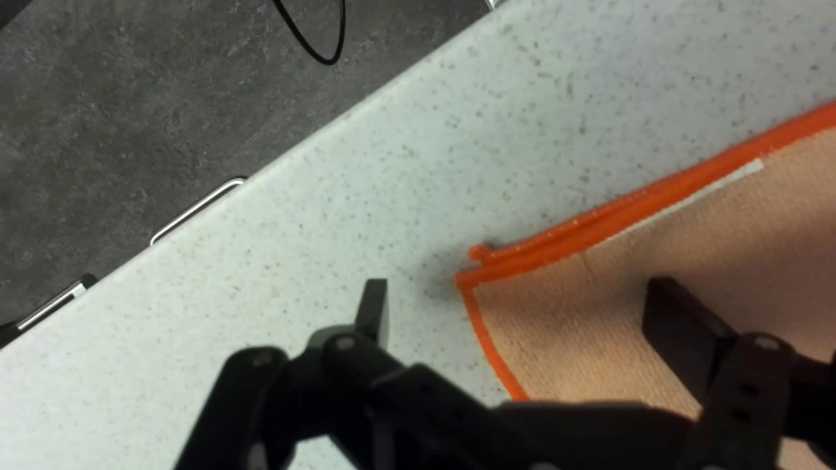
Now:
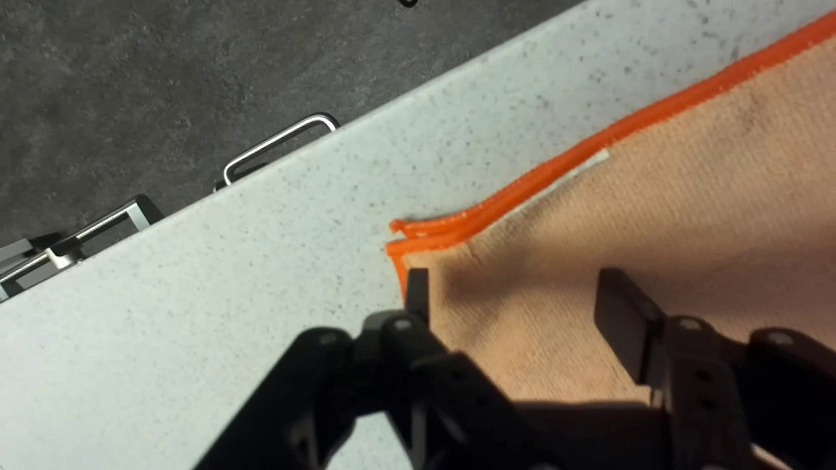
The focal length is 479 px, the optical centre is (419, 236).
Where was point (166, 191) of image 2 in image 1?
hidden
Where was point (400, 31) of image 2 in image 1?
[345, 84]
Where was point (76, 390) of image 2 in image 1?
out of view
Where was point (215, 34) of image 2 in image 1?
[164, 105]
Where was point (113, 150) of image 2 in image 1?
[68, 229]
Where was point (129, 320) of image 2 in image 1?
[42, 412]
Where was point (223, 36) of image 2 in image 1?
[171, 106]
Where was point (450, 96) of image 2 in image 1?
[320, 149]
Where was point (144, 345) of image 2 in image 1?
[61, 438]
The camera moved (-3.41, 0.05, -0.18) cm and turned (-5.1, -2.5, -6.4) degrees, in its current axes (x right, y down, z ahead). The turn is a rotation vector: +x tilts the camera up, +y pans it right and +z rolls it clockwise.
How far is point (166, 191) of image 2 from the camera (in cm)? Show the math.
In image 1: hidden, so can't triangulate
Depth by eye ≈ 150.2 cm
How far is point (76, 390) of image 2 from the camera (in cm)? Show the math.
In image 1: out of view, so can't triangulate
Depth by eye ≈ 33.7 cm
